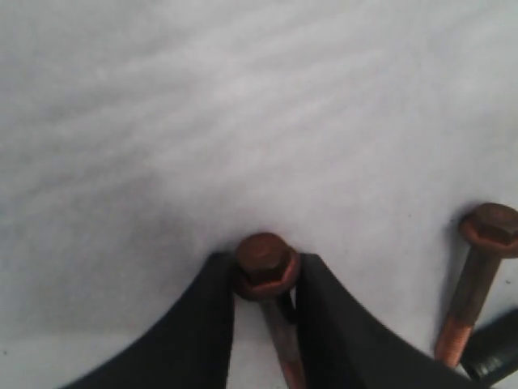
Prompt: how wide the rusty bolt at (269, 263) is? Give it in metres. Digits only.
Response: 0.016

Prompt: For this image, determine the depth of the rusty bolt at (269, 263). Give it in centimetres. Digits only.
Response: 10.1

